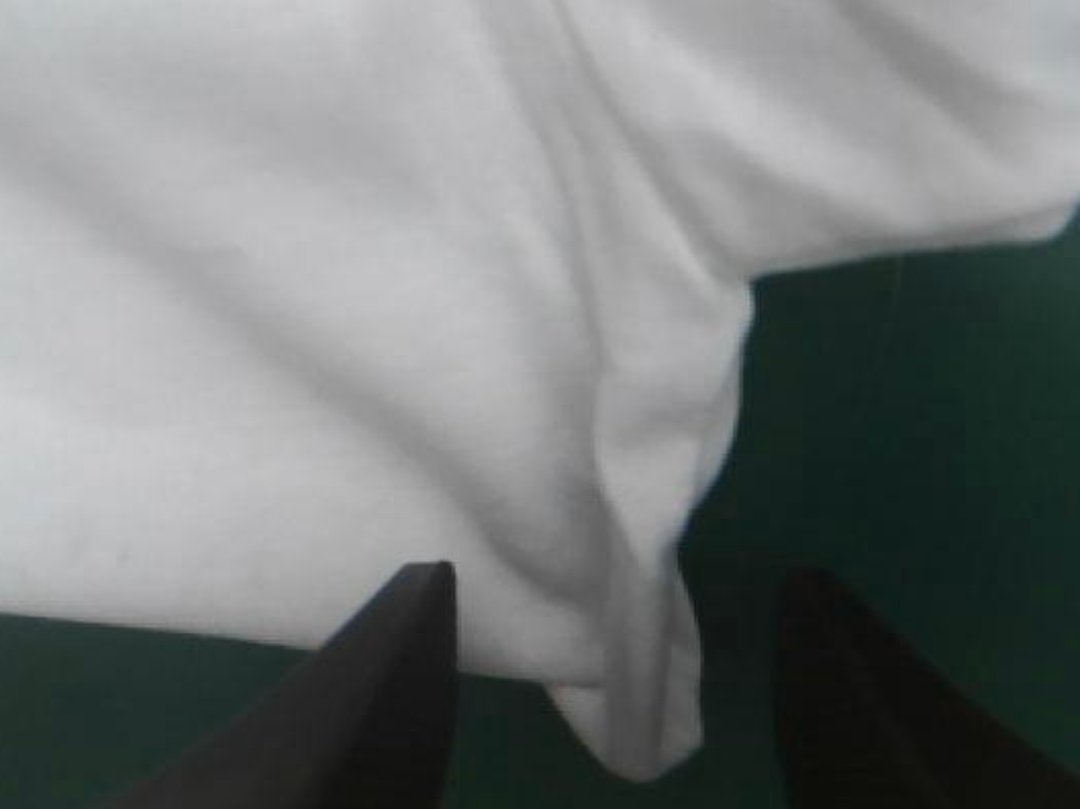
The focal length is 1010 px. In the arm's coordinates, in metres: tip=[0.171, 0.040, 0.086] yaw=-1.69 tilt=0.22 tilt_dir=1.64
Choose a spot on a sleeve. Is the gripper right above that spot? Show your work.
Sleeve: at (831, 94)
Where the gripper would land: (625, 608)
Offset right in the picture ~ 0.019 m
Offset up in the picture ~ 0.064 m
Picture right, in the arm's axes = (cos(yaw), sin(yaw)) = (cos(-1.69), sin(-1.69)) = (-0.119, -0.993)
Picture up, in the arm's axes = (-sin(yaw), cos(yaw)) = (0.993, -0.119)
Move = offset right * picture right + offset up * picture up = 0.019 * (-0.119, -0.993) + 0.064 * (0.993, -0.119) = (0.061, -0.026) m
New position = tip + move = (0.171, 0.040) + (0.061, -0.026) = (0.232, 0.014) m
Length of the move = sqrt(0.061**2 + (-0.026)**2) = 0.066 m
Lined up (within 0.02 m)? 0.066 >= 0.02, so no
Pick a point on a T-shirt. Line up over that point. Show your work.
T-shirt: at (364, 242)
Where the gripper would land: (625, 608)
Offset right in the picture ~ -0.033 m
Offset up in the picture ~ 0.044 m
Picture right, in the arm's axes = (cos(yaw), sin(yaw)) = (cos(-1.69), sin(-1.69)) = (-0.119, -0.993)
Picture up, in the arm's axes = (-sin(yaw), cos(yaw)) = (0.993, -0.119)
Move = offset right * picture right + offset up * picture up = -0.033 * (-0.119, -0.993) + 0.044 * (0.993, -0.119) = (0.048, 0.028) m
New position = tip + move = (0.171, 0.040) + (0.048, 0.028) = (0.219, 0.068) m
Length of the move = sqrt(0.048**2 + 0.028**2) = 0.056 m
Lined up to begin with (within 0.02 m)? 0.056 >= 0.02, so no
